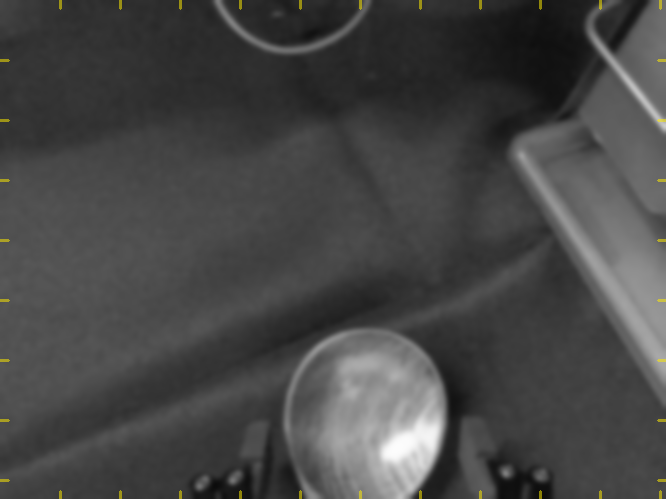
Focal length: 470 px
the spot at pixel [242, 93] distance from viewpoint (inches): 10.8
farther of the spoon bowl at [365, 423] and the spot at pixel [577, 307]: spot at pixel [577, 307]
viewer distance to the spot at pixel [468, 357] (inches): 8.3
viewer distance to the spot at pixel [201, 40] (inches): 11.5
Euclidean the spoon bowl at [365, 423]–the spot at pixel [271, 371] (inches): 2.0
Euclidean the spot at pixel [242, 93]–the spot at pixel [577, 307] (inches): 8.3
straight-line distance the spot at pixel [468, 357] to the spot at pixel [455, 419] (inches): 1.1
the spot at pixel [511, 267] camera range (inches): 9.0
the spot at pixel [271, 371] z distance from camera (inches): 8.3
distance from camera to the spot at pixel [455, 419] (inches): 7.9
